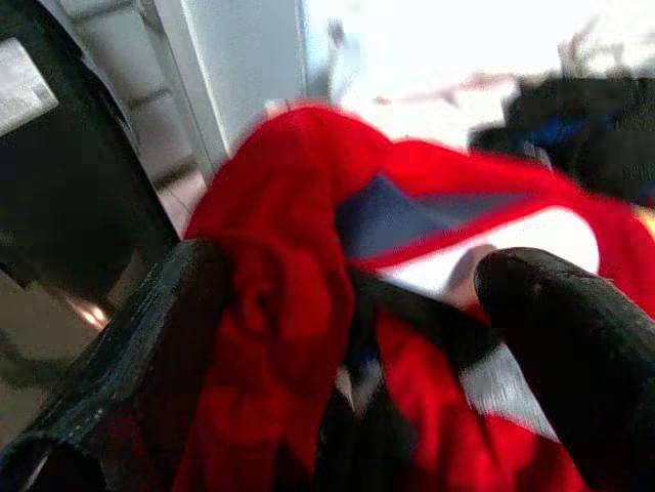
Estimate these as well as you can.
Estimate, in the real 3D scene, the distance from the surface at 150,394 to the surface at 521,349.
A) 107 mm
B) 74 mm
B) 74 mm
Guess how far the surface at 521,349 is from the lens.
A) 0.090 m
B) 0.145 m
A) 0.090 m
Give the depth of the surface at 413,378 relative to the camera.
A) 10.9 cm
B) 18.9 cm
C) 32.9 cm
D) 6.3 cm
A) 10.9 cm
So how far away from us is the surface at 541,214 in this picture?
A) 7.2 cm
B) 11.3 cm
B) 11.3 cm
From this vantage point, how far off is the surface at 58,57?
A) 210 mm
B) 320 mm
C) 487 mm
B) 320 mm
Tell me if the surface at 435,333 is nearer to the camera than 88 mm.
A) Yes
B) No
B) No
